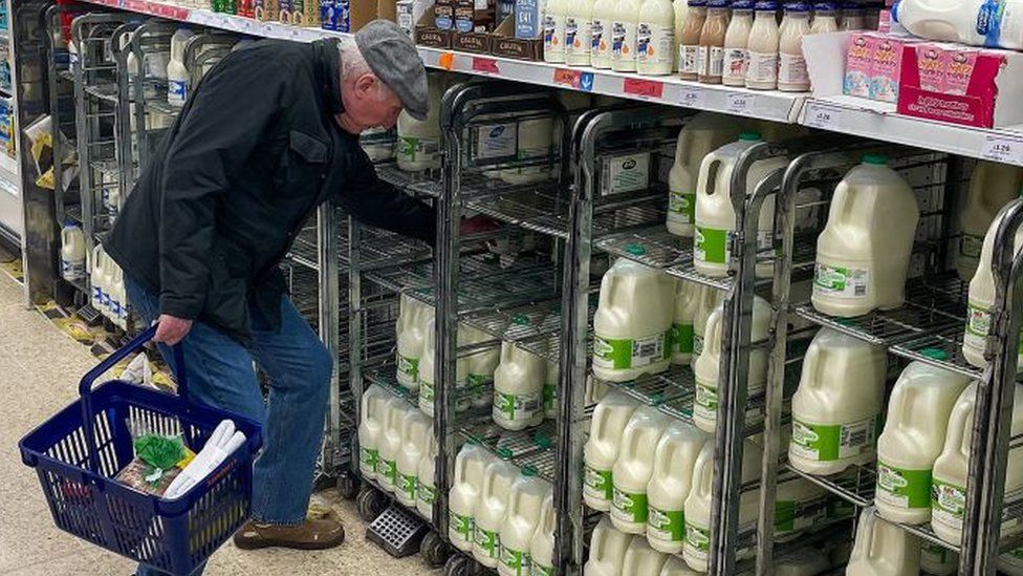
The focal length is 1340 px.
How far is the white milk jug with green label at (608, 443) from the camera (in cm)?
345.1
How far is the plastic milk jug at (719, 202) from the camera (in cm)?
304.1
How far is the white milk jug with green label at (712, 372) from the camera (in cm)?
310.7
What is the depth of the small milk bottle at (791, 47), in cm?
282.2
